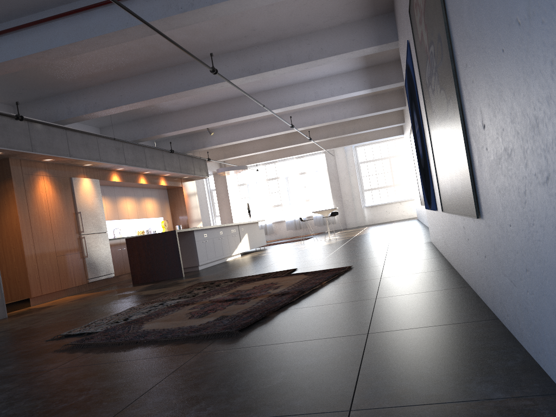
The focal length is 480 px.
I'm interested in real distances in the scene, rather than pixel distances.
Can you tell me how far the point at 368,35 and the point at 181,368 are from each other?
7.03m

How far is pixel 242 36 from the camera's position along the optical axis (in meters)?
8.12

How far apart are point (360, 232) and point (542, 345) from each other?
14.3 m

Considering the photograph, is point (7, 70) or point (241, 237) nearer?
point (7, 70)

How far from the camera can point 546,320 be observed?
68.4 inches

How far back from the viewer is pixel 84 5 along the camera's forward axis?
241 inches

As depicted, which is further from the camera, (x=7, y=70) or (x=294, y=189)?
(x=294, y=189)

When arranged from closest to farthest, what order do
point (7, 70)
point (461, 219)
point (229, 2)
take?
point (461, 219)
point (229, 2)
point (7, 70)

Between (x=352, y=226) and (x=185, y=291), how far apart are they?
16393 millimetres

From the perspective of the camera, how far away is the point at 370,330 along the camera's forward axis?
2950 mm

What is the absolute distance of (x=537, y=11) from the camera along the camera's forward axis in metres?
1.31

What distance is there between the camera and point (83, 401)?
2.49 metres

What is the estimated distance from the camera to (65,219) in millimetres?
9863

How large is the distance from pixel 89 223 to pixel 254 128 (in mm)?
6026

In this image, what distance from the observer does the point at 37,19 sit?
6.27 m

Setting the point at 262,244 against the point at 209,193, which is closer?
the point at 262,244

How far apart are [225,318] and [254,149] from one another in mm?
14201

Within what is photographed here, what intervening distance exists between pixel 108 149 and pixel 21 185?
2426 mm

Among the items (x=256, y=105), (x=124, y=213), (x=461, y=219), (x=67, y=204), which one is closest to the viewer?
(x=461, y=219)

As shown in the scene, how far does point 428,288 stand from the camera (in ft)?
13.3

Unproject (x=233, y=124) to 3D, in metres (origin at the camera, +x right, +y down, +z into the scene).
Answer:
(-1.99, -2.89, 14.64)

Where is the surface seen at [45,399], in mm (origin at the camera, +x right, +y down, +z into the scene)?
(-1381, 989, 2630)

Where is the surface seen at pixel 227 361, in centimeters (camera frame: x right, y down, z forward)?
(-41, 83, 279)
